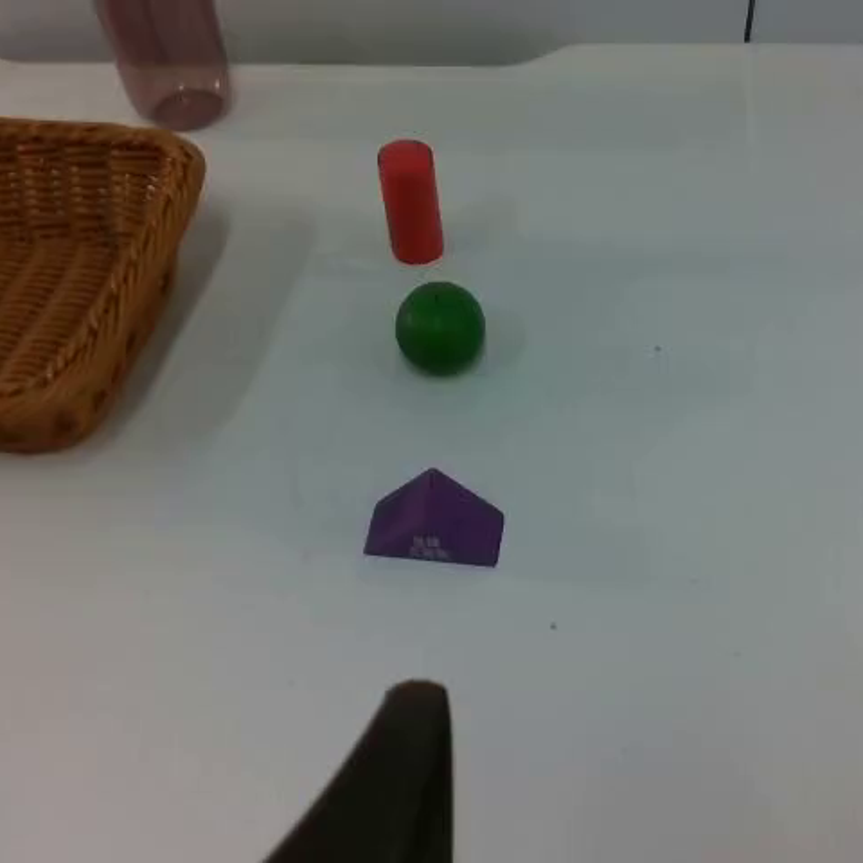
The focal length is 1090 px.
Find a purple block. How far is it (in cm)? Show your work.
Position in the image: (430, 520)
Opposite edges: (374, 509), (503, 522)
Size in pixels = sqrt((503 - 374)^2 + (522 - 509)^2) = 130 px
Physical size: about 5.7 cm
Depth = focal length * physical size / size in pixels = 1090 * 5.7 / 130 = 47.8 cm
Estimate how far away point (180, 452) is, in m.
0.518
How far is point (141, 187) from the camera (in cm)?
58.2
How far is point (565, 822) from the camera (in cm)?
39.4
